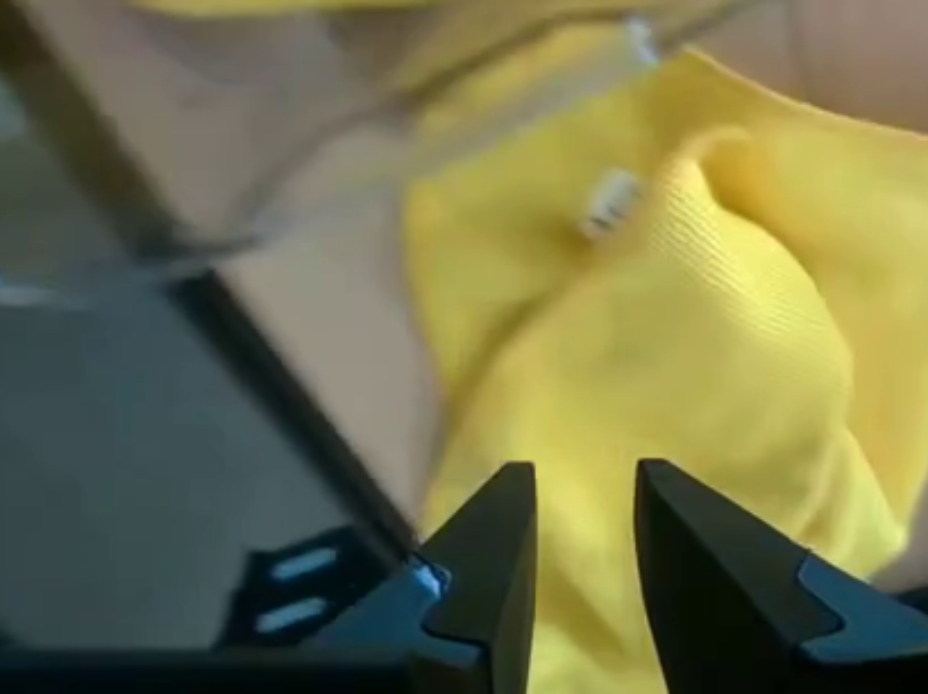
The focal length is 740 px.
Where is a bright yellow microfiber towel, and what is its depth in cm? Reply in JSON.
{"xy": [740, 341], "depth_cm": 22.3}
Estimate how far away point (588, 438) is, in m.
0.259
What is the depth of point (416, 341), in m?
0.252
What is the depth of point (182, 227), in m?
0.229
